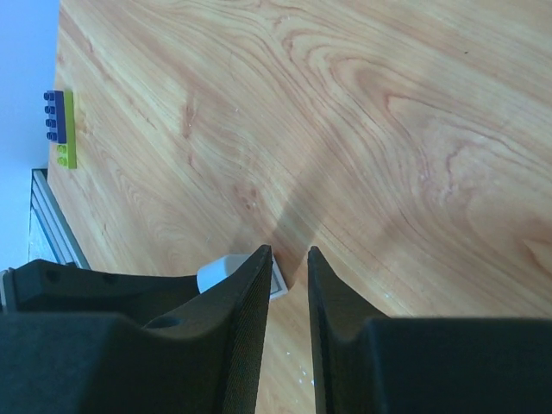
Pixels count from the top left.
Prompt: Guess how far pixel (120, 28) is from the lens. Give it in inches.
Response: 14.2 inches

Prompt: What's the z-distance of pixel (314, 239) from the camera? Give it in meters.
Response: 0.210 meters

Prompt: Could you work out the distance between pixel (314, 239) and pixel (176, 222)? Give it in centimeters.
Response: 15.5 centimeters

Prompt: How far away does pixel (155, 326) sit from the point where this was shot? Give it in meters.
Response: 0.074 meters

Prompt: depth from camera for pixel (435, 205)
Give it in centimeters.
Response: 15.7 centimeters

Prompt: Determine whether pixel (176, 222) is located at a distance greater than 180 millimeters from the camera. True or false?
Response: true

